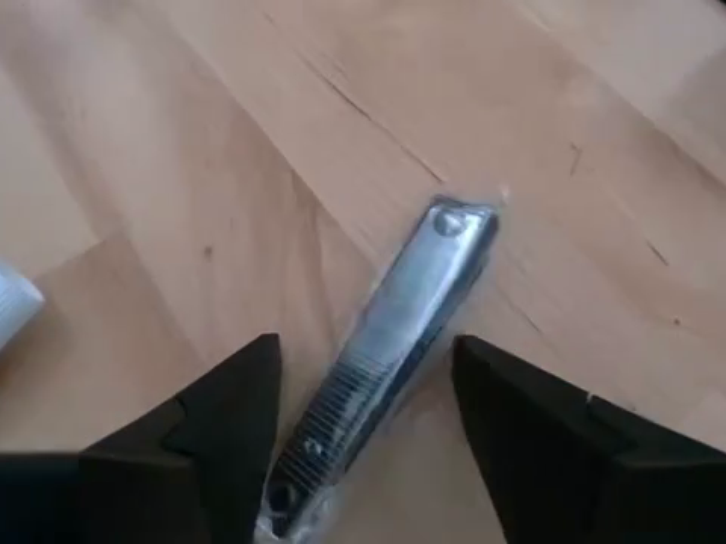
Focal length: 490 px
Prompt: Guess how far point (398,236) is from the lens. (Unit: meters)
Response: Around 0.112 m

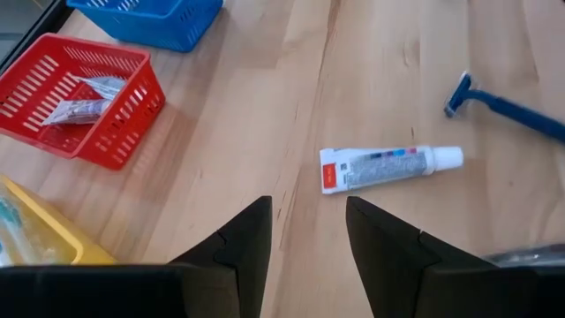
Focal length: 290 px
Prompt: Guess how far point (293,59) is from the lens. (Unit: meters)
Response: Around 0.297 m

